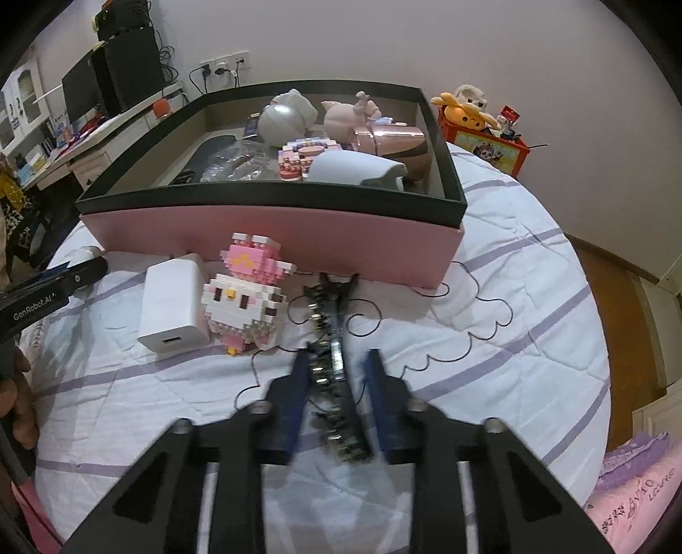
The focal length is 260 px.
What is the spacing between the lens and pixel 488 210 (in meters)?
0.179

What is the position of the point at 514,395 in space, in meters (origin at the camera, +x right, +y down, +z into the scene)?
(0.093, 0.054, 0.106)

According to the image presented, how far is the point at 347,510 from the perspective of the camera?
83 millimetres

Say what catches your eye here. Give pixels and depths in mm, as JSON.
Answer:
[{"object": "large open box", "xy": [275, 234], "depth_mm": 128}, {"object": "rose-gold cup", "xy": [396, 142], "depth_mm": 164}, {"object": "white charger block", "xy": [172, 308], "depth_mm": 118}, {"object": "dark studded hair clip", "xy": [334, 362], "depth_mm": 114}, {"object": "white cup", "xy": [358, 168], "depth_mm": 120}]

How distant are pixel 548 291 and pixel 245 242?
193 mm

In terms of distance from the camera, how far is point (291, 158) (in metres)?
0.176

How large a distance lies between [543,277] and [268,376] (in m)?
0.188

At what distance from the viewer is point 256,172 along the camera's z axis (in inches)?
7.88

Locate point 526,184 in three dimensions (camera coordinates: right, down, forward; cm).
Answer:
(94.2, -53.4, 97.2)

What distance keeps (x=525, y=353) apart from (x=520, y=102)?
1168 millimetres

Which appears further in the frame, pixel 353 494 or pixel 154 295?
pixel 154 295

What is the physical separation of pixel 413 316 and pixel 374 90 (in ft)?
0.857

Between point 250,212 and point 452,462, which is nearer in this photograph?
point 452,462

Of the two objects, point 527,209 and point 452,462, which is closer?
point 452,462

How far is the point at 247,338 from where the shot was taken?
4.75 inches

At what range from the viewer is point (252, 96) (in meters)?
0.252

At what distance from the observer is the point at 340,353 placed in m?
0.117

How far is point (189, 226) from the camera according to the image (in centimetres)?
13.2
